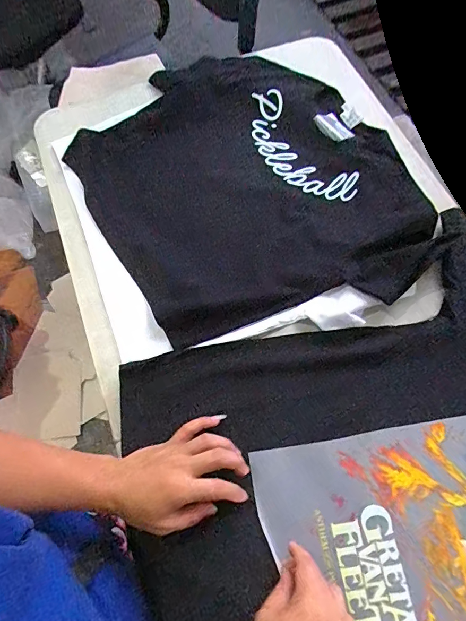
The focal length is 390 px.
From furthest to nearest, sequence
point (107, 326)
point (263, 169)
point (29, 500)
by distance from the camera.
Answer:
point (263, 169) > point (107, 326) > point (29, 500)

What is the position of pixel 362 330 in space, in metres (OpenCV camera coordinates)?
(0.176, 0.028, 0.535)

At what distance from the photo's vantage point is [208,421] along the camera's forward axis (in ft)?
1.58

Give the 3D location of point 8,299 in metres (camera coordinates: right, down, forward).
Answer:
(-0.860, -0.044, 1.508)

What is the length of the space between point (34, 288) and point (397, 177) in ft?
4.48

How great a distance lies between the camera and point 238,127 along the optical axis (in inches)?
27.25

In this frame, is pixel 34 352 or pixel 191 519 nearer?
pixel 191 519

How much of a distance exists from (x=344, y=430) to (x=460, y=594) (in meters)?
0.20

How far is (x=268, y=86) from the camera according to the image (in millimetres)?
696

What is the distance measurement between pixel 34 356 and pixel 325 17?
2446 millimetres

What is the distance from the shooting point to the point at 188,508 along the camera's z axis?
431 mm

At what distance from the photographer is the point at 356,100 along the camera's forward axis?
70.6cm

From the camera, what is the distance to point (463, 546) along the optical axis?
44.2 centimetres

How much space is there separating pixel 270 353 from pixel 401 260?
0.23 m

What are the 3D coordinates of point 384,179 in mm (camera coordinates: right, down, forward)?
(239, -207, 621)

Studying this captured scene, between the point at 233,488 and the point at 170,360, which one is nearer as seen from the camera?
the point at 233,488

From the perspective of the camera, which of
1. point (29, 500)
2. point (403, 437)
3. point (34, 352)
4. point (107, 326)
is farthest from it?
point (34, 352)

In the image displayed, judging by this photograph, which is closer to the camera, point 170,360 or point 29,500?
point 29,500

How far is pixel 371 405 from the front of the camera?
50.5 cm

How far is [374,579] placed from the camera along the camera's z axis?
0.43m

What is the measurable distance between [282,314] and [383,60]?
2043 mm

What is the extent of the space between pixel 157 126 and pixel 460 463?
0.69 meters

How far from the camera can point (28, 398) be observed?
51.71 inches
